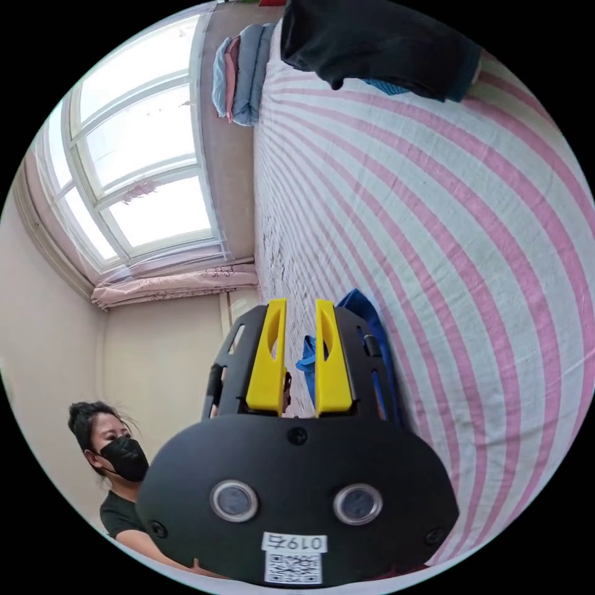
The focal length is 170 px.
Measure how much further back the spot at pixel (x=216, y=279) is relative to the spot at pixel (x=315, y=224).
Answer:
6.4 ft.
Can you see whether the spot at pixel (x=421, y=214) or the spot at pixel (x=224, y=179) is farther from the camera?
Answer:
The spot at pixel (x=224, y=179).
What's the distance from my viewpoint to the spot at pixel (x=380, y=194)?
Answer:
0.6 ft.
